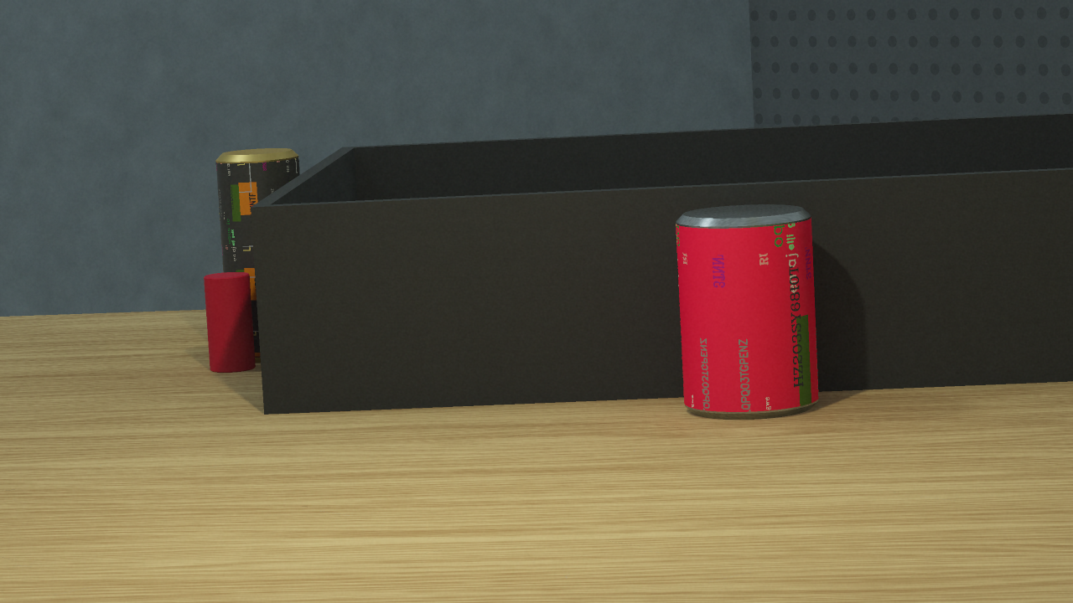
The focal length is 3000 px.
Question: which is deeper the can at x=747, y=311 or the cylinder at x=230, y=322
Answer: cylinder

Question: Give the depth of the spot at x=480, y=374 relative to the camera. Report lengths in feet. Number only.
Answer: 5.6

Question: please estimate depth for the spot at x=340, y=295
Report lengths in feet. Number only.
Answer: 5.6

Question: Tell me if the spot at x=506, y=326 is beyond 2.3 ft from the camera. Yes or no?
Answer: Yes.

